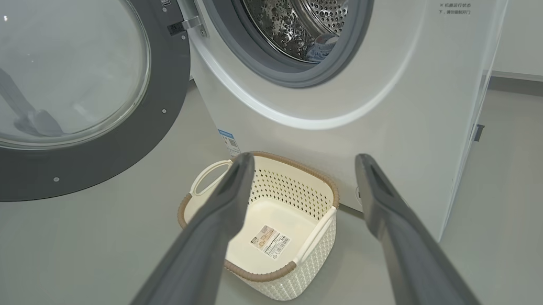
Which of these two is further from the camera: the spot at pixel (525, 177), the spot at pixel (82, 142)?
Answer:
the spot at pixel (525, 177)
Can you see whether the spot at pixel (412, 86) or the spot at pixel (24, 270) is farther from the camera?
Answer:
the spot at pixel (24, 270)
What's the camera depth reading for the spot at pixel (536, 271)? Roughly is fine.
Answer:
~0.38 metres
How far is the spot at pixel (174, 148) away from the spot at pixel (536, 271)? Roughly is fine.
Answer:
~1.04 metres
Please tell me whether the spot at pixel (174, 148) or the spot at pixel (38, 168) is farther from the camera.
Answer:
the spot at pixel (174, 148)
